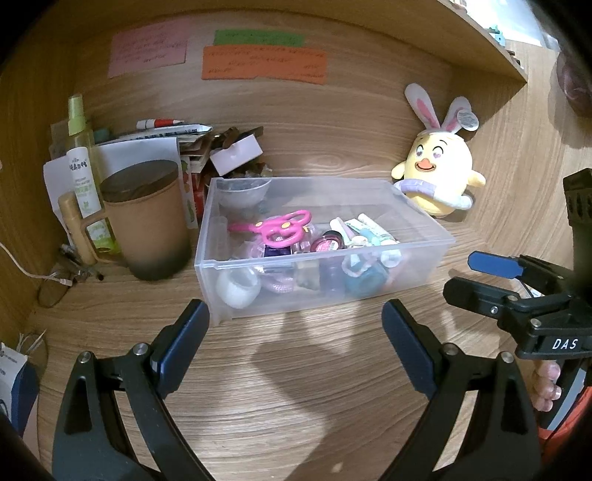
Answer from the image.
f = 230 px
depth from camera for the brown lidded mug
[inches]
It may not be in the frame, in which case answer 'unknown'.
7.2 inches
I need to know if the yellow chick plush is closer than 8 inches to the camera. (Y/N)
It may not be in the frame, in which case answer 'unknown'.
N
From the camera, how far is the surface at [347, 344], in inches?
7.5 inches
